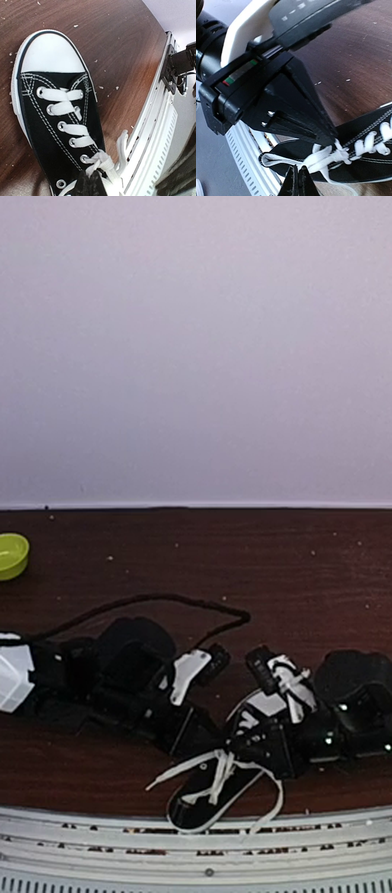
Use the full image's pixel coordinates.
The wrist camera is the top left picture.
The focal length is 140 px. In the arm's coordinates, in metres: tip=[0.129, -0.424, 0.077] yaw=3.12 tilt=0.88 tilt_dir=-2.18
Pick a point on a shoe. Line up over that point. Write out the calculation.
Shoe: pixel (59, 115)
Going straight down, the gripper lands at: (69, 169)
Gap right in the image ≈ -0.014 m
Gap up in the image ≈ 0.048 m
Image right, in the arm's axes = (cos(yaw), sin(yaw)) = (cos(3.12), sin(3.12)) = (-1.000, 0.022)
Image up, in the arm's axes = (-sin(yaw), cos(yaw)) = (-0.022, -1.000)
Move = gap right × image right + gap up × image up = -0.014 × (-1.000, 0.022) + 0.048 × (-0.022, -1.000) = (0.013, -0.048) m
Target = tip + move = (0.129, -0.424) + (0.013, -0.048) = (0.142, -0.472) m
Length of the move = √(0.013² + (-0.048)²) = 0.050 m
Lined up already (within 0.02 m)? 0.050 ≥ 0.02, so no
